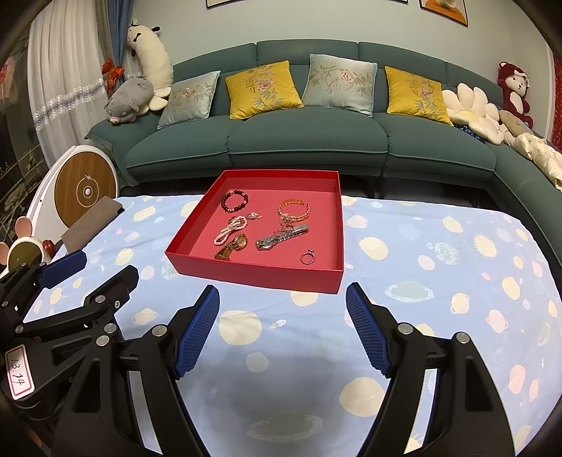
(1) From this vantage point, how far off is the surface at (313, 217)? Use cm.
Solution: 37.8 centimetres.
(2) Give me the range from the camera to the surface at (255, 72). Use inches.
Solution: 42.2 inches.
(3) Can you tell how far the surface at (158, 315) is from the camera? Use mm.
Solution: 249 millimetres.
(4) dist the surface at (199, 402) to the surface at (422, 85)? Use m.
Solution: 1.591 metres.
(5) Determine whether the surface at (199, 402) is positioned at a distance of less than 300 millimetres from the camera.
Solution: Yes.
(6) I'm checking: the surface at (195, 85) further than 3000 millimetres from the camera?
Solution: No.
